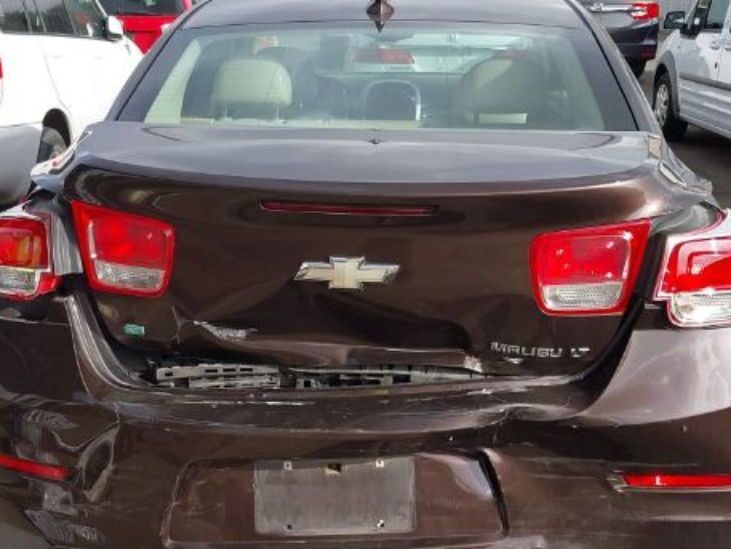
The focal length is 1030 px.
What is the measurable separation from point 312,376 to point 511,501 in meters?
0.52

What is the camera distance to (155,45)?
135 inches

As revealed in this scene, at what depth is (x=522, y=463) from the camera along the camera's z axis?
7.46 ft

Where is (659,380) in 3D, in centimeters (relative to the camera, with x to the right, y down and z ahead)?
(64, 23, 230)

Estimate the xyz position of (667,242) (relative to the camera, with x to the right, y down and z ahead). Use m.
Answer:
(0.67, -0.07, 2.33)

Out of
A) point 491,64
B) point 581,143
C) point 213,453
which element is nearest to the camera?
point 213,453

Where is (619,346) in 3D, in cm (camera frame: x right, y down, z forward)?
(56, 16, 233)

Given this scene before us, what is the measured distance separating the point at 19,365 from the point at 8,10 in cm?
390

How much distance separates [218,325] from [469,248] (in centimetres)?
59

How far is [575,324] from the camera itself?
7.61 ft

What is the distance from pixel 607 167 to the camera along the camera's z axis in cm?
239

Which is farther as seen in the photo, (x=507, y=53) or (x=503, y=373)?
(x=507, y=53)

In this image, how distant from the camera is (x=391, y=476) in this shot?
2.25 meters

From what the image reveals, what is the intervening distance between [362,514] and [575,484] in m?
0.47

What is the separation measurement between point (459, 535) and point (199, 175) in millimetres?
991

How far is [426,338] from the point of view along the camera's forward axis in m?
2.32

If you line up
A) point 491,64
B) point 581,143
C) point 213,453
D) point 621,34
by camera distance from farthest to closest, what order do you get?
point 621,34 → point 491,64 → point 581,143 → point 213,453

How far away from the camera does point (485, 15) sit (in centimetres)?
348

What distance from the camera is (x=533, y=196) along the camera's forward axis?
7.39 ft

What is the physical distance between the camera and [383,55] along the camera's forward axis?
10.7 ft

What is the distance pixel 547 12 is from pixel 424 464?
1.94 m

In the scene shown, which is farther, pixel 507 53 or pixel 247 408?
pixel 507 53

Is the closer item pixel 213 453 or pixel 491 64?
pixel 213 453
